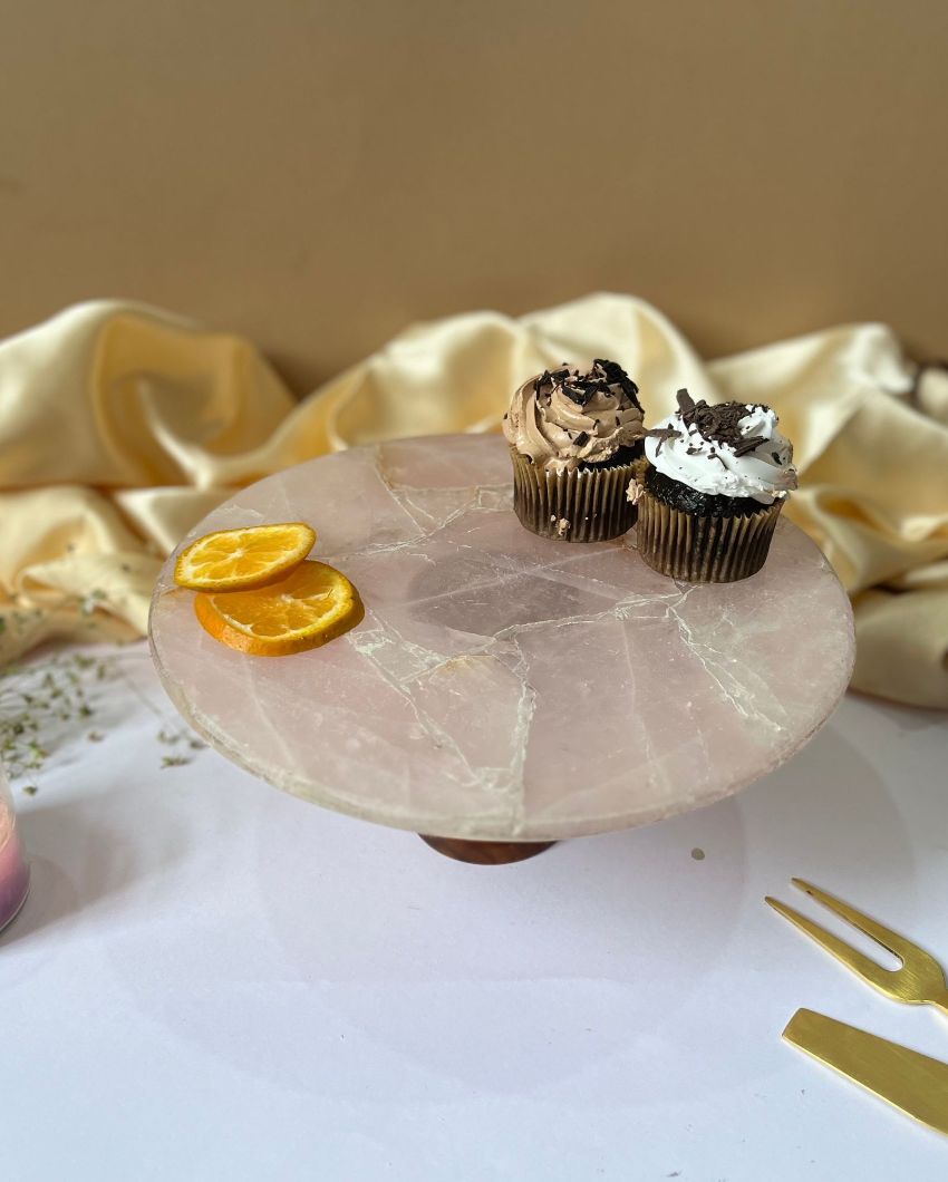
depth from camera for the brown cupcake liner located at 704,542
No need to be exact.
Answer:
74 cm
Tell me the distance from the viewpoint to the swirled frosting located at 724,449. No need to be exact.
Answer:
72 cm
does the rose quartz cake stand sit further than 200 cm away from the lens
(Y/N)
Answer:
N
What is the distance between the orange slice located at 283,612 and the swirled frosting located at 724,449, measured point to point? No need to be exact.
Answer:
20 cm
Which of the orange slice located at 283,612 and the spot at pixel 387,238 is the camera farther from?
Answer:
The spot at pixel 387,238
